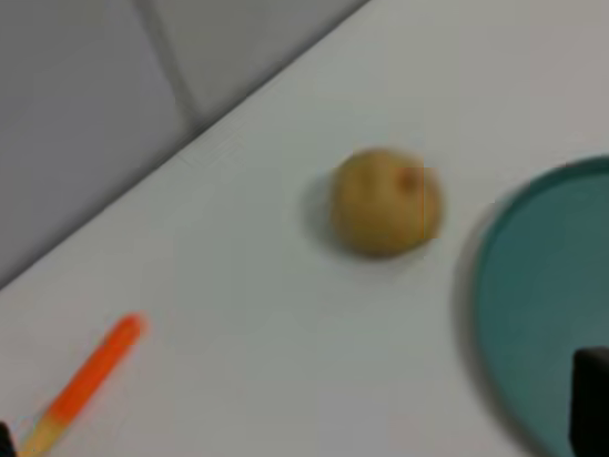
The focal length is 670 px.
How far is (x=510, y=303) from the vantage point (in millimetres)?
392

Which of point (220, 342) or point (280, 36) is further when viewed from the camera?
point (280, 36)

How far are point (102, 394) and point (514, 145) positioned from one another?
308 mm

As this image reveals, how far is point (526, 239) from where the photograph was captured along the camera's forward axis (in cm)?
40.9

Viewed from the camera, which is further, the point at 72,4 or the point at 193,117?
the point at 193,117

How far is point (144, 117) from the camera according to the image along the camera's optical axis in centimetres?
44.8

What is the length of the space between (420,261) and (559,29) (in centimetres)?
22.9

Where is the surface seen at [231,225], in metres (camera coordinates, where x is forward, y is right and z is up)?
(0.440, -0.048, 0.002)

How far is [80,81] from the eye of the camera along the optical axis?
39.1cm

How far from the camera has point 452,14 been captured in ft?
1.69

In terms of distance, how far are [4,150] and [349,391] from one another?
0.24 m

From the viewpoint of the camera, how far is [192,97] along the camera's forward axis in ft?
1.54

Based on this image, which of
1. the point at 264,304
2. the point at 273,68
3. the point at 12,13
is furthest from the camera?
the point at 273,68

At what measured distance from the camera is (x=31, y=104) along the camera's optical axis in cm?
37.8

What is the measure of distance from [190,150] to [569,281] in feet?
0.85

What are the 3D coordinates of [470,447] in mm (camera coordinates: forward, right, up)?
(373, 92, -121)

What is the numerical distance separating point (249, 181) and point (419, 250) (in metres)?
0.12

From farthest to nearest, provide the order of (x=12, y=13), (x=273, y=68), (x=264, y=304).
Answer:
(x=273, y=68) → (x=264, y=304) → (x=12, y=13)

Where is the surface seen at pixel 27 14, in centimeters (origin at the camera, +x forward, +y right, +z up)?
(34.4, -13.9, 10.7)

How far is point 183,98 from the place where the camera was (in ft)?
1.52

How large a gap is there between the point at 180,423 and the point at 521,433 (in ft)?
0.62

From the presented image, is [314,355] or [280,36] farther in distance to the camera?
[280,36]

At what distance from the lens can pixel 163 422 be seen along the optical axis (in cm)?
38.9
